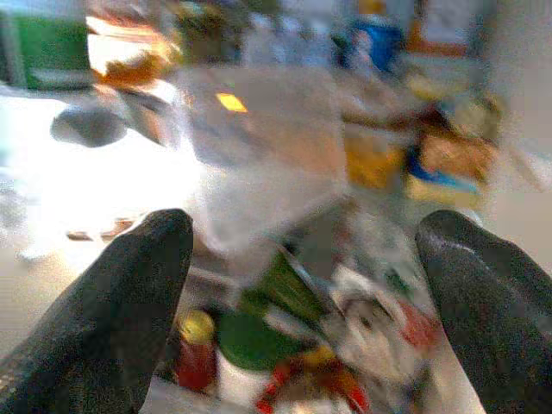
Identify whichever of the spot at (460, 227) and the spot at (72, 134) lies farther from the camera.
the spot at (72, 134)

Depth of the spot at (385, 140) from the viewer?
around 33.8 centimeters

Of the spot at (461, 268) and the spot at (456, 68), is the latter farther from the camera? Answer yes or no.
yes

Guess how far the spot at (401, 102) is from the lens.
around 35.0 centimeters

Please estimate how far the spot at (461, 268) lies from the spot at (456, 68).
around 38.7 centimeters

